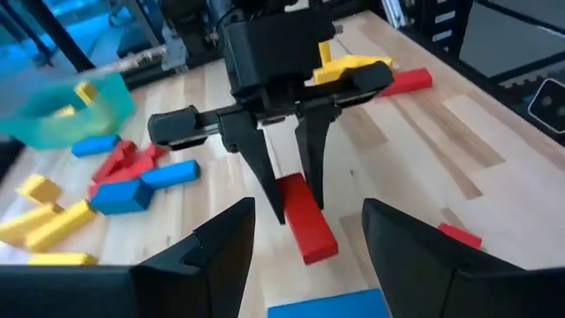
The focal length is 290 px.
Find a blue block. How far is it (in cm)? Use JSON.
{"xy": [120, 198], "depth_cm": 33.4}
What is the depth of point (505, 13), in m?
1.936
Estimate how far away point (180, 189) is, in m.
0.361
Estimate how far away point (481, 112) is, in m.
0.331
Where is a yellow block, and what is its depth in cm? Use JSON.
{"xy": [54, 230], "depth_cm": 34.0}
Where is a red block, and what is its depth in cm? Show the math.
Pixel: (314, 238)
Edges: (289, 224), (320, 211)
Size in pixels = √((320 - 289)² + (224 - 211)²) = 34 px
Actual size ≈ 2.4 cm
Depth = focal length × actual size / size in pixels = 290 × 2.4 / 34 = 20.5 cm
